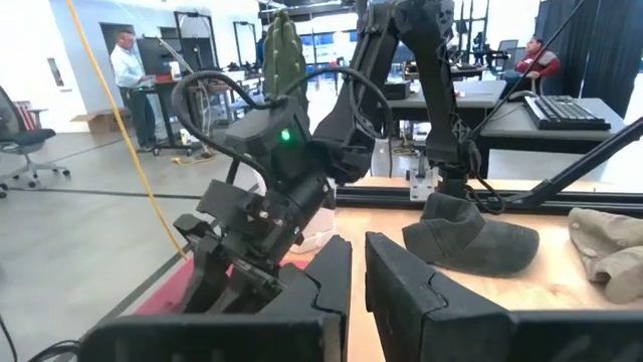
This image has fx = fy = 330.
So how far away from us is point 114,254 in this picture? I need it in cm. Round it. 224cm
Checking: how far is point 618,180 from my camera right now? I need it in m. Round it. 0.69m
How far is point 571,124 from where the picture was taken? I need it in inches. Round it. 34in
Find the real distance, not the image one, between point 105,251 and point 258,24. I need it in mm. 4237mm
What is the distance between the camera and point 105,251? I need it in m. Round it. 2.29m
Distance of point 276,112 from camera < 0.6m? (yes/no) yes
